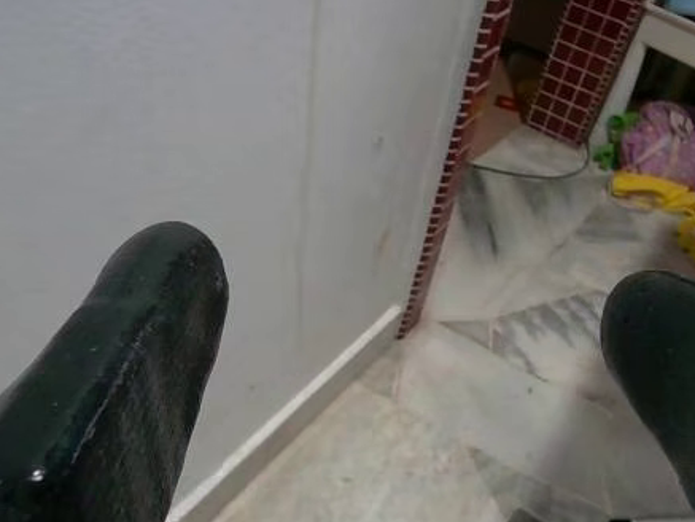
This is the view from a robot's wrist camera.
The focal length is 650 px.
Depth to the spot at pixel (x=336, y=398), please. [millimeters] It's about 1037 mm away.
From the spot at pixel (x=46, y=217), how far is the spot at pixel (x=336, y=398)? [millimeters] Just about 679 mm.
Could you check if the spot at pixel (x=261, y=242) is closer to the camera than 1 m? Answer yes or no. yes
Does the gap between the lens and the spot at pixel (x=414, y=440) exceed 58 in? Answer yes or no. no
